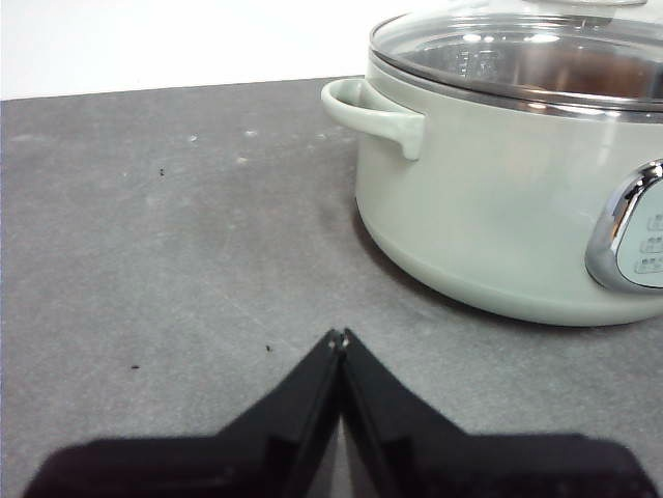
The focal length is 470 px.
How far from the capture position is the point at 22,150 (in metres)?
0.495

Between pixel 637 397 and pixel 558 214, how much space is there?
10.9 centimetres

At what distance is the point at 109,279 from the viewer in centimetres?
32.1

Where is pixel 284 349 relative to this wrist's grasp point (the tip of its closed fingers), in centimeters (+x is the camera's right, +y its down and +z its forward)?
(-3.1, 3.0, 13.6)

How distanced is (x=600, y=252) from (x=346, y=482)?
0.156 metres

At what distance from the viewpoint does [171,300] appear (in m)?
0.304

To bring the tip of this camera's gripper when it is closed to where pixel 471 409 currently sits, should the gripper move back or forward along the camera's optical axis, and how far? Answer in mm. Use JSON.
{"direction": "forward", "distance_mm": 104}

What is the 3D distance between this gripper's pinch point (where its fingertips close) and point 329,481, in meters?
0.102

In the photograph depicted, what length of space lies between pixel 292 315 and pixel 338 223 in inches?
4.34

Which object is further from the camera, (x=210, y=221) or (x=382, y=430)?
(x=210, y=221)

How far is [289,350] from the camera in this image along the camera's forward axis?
268 mm

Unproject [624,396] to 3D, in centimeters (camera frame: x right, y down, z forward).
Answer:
(14.6, 7.5, 24.2)

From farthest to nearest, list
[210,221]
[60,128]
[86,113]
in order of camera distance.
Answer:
[86,113]
[60,128]
[210,221]

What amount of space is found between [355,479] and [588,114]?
6.76 inches

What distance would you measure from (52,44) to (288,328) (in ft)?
1.870

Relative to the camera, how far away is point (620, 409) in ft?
0.776

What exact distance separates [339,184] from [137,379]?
248 mm

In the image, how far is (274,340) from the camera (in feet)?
0.899

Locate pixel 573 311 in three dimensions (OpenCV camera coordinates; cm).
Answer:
(12.2, 3.2, 24.6)

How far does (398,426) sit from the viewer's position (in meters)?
0.080

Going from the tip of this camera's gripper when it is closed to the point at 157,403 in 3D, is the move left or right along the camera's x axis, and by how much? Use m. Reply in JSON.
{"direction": "left", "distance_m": 0.092}

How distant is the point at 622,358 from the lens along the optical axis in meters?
0.263

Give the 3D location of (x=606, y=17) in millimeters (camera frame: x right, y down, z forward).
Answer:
(205, -179, 362)

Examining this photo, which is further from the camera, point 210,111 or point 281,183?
point 210,111

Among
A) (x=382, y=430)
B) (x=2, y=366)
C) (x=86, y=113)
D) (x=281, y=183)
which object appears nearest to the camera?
(x=382, y=430)

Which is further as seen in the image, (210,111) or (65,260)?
(210,111)

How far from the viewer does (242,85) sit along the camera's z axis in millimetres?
681
